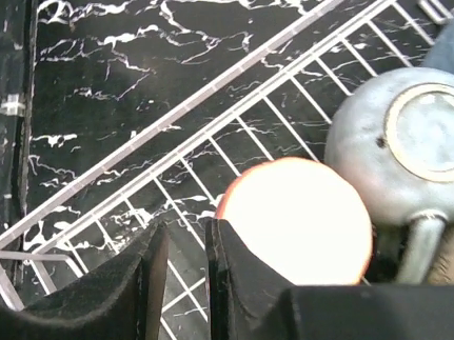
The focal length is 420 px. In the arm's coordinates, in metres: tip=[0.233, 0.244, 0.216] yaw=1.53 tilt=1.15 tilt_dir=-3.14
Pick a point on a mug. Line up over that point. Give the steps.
Mug: pixel (415, 140)
Where the gripper would land: (213, 264)
Gap right in the picture ~ 0.114 m
Gap up in the picture ~ 0.055 m
Picture right, in the arm's axes = (cos(yaw), sin(yaw)) = (cos(1.53), sin(1.53)) = (0.041, 0.999)
Picture up, in the arm's axes = (-sin(yaw), cos(yaw)) = (-0.999, 0.041)
Move = gap right * picture right + gap up * picture up = 0.114 * (0.041, 0.999) + 0.055 * (-0.999, 0.041) = (-0.050, 0.116) m
Goal = tip + move = (0.233, 0.244) + (-0.050, 0.116) = (0.183, 0.360) m
Length of the move = sqrt((-0.050)**2 + 0.116**2) = 0.126 m
Lined up before moving (within 0.02 m)? 0.126 >= 0.02, so no
